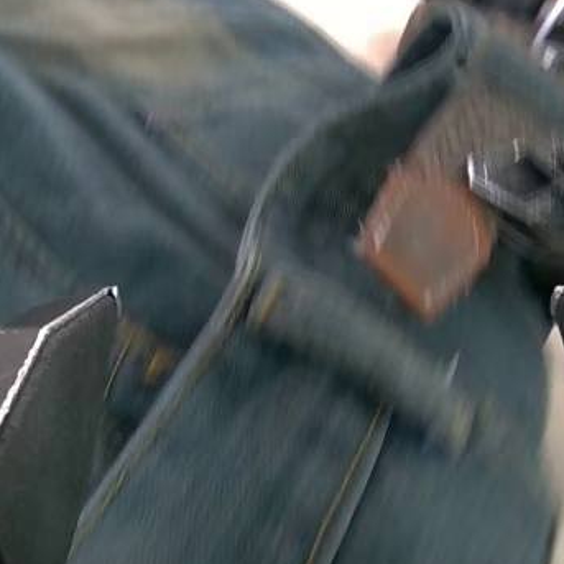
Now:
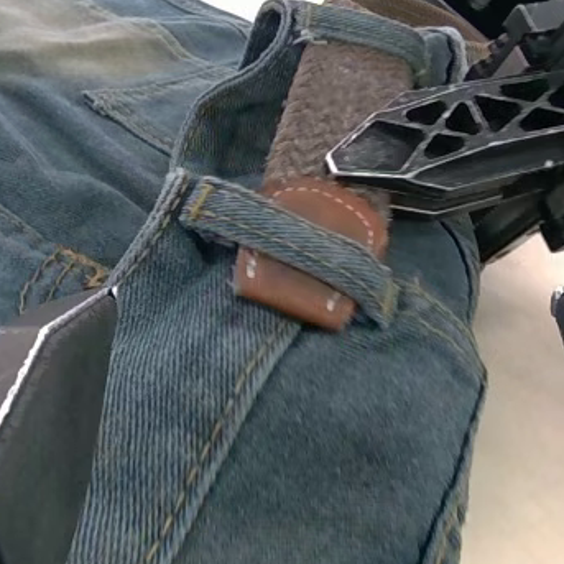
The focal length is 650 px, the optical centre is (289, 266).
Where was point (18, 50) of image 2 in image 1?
[67, 40]
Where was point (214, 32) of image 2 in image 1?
[268, 26]
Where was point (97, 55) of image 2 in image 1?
[149, 48]
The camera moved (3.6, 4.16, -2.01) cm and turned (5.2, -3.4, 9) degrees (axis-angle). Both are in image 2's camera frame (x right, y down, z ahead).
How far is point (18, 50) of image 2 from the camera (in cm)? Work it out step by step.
Match in image 1: (67, 40)
Lens distortion: small
With the camera's turn undone = (67, 40) rotated by (-5.2, 3.4, -9) degrees = (87, 140)
Shift in y = 140 - 50 = 90 px
Pixels from centre = 140 - 266 = -126 px
Depth = (focal length * move down - pixels from centre * move ahead) / shift = (650 * 4.16 - (-126) * (-2.01)) / 90 = (2704 - 253.26) / 90 = 2450.74 / 90 = 27.2 cm
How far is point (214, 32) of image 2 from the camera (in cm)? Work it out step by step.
Match in image 1: (268, 26)
Lens distortion: small
With the camera's turn undone = (268, 26) rotated by (-5.2, 3.4, -9) degrees = (275, 94)
Shift in y = 94 - 32 = 62 px
Pixels from centre = 94 - 266 = -172 px
Depth = (focal length * move down - pixels from centre * move ahead) / shift = (650 * 4.16 - (-172) * (-2.01)) / 62 = (2704 - 345.72) / 62 = 2358.28 / 62 = 38.0 cm
